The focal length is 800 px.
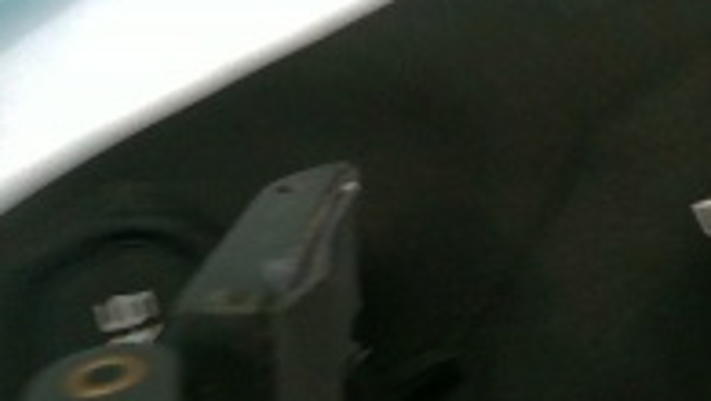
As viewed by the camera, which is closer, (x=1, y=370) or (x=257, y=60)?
(x=1, y=370)

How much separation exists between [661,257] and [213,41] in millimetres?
89

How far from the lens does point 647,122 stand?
0.357 ft

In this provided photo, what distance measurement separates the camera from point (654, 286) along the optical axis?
0.317ft

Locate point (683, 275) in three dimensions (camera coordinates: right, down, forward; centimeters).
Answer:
(4.2, 1.0, 9.7)

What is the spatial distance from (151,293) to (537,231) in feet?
0.169

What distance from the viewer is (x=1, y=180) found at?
0.458 feet

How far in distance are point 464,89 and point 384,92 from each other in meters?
0.012

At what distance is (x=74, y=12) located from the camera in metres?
0.156

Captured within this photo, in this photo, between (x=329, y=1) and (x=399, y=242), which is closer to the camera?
(x=399, y=242)

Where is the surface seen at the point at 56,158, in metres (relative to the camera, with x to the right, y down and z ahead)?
(-0.045, -0.007, 0.133)

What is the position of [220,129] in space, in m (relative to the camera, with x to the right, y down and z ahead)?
(-0.019, -0.011, 0.124)

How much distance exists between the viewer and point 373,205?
112mm

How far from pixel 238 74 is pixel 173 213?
0.084ft

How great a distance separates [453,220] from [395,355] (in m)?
0.020

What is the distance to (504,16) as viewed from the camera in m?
0.123

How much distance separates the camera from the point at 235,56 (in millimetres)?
136

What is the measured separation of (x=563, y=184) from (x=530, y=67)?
20 mm

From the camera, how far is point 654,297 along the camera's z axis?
96 millimetres

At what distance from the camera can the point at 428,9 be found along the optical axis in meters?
0.127
